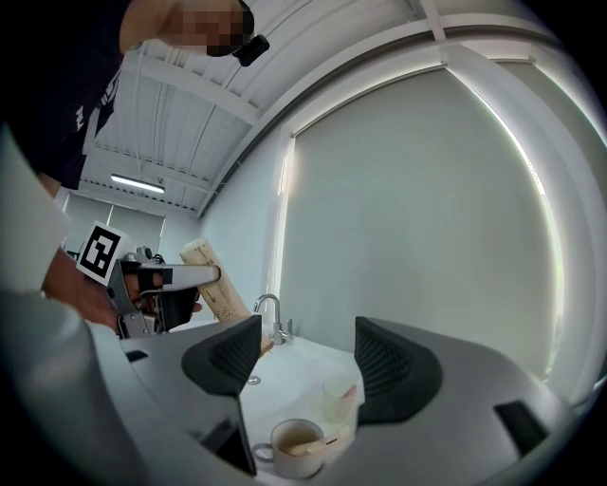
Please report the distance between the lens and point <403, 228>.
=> ~58.0cm.
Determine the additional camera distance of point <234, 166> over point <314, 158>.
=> ~93.3cm.
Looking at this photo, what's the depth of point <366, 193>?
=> ~72.8cm.
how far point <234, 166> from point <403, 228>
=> ~244.9cm.
